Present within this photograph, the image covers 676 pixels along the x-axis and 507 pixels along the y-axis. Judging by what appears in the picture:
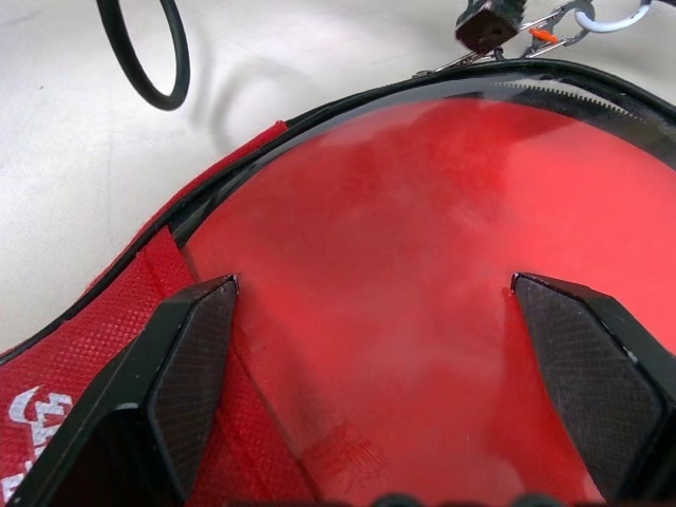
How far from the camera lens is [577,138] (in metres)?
0.130

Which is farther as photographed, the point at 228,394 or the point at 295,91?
the point at 295,91

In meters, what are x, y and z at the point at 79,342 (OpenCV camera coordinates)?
(-0.057, 0.020, 0.094)

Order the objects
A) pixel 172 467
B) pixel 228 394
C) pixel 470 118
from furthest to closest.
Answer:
pixel 470 118 > pixel 228 394 > pixel 172 467

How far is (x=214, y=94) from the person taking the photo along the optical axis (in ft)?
0.510

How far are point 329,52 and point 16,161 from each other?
0.394ft

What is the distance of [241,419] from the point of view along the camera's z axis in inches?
3.51

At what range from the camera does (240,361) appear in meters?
0.097

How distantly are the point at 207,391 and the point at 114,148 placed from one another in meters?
0.104

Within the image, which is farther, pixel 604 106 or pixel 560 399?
pixel 604 106

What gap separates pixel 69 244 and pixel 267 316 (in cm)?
7.1

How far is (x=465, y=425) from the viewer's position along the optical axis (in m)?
0.094

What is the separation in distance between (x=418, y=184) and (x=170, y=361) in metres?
0.080

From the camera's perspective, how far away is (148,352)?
0.067 metres

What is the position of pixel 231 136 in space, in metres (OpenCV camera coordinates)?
(-0.036, -0.042, 0.147)

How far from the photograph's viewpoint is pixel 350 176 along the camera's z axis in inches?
4.66

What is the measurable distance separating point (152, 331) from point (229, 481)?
0.121 feet

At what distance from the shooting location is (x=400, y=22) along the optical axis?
173 millimetres

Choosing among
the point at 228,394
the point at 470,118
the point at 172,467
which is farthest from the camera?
the point at 470,118

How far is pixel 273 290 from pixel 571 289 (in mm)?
68

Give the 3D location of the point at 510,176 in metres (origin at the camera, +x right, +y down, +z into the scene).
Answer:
(0.050, -0.022, 0.117)

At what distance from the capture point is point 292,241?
113 millimetres

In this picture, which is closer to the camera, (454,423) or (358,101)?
(454,423)
